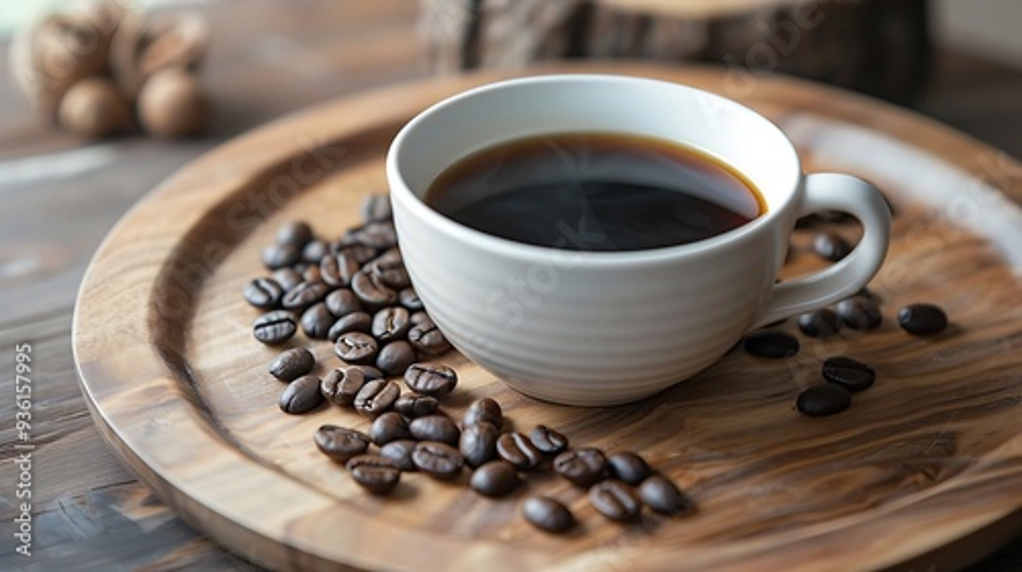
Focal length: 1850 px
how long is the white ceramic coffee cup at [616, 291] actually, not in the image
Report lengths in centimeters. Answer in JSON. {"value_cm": 11.1}
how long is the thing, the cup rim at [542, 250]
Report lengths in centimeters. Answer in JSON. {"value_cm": 9.3}
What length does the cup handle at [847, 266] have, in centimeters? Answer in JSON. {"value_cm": 4.1}
